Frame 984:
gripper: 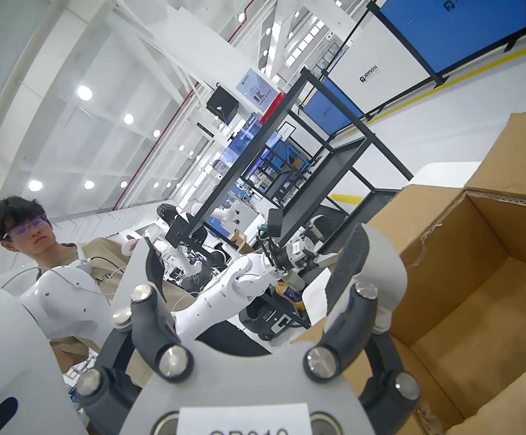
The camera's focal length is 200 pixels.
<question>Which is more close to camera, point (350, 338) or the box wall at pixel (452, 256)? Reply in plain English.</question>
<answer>Closer: point (350, 338)</answer>
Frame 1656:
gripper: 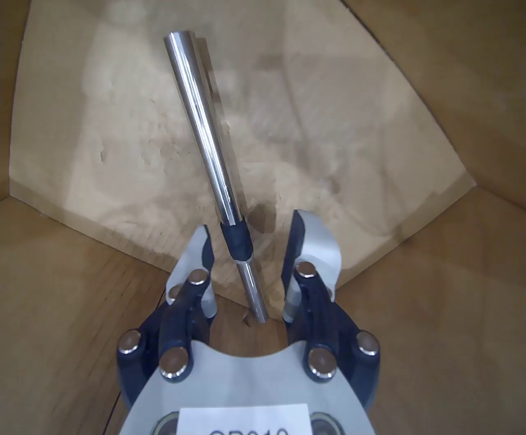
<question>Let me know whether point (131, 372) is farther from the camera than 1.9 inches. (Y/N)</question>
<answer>Y</answer>
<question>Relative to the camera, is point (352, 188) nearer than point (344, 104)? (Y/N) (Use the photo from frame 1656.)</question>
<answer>N</answer>
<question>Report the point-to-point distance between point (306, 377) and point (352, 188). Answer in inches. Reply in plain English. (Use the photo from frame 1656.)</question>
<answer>6.6 inches</answer>
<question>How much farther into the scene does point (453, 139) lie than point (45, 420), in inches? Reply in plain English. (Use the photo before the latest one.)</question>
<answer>Looks like 46.1 inches.</answer>
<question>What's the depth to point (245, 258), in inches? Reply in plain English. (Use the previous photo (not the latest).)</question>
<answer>Point (245, 258) sits about 20.7 inches away.</answer>
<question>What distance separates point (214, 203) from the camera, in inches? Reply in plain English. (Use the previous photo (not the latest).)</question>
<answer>Maybe 32.4 inches.</answer>
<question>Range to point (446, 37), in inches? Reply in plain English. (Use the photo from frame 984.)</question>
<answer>Somewhere near 63.4 inches.</answer>
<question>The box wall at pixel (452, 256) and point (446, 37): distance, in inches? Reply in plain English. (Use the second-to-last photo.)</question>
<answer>Roughly 107.9 inches in a straight line.</answer>
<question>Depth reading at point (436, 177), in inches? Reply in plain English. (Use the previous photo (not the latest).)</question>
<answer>The depth is 20.7 inches.</answer>
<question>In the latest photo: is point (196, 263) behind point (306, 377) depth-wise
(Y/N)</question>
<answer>Y</answer>
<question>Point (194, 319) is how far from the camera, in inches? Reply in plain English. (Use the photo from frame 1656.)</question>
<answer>Point (194, 319) sits about 3.1 inches away.</answer>
